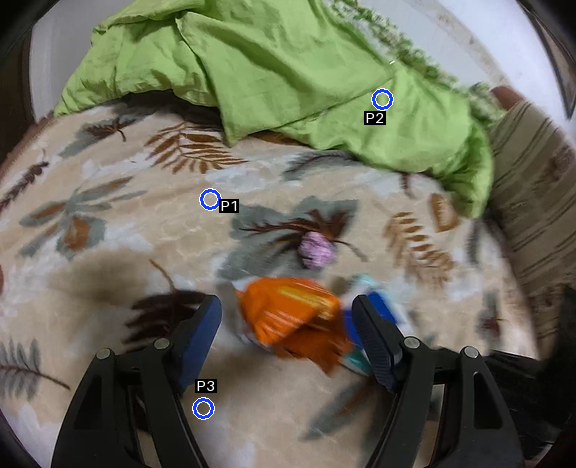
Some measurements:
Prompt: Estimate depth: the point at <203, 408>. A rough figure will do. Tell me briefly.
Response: Close to 110 millimetres.

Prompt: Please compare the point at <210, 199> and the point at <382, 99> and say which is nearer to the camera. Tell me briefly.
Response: It looks like the point at <210, 199> is nearer.

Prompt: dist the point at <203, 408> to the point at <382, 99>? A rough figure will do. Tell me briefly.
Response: It's about 515 millimetres.

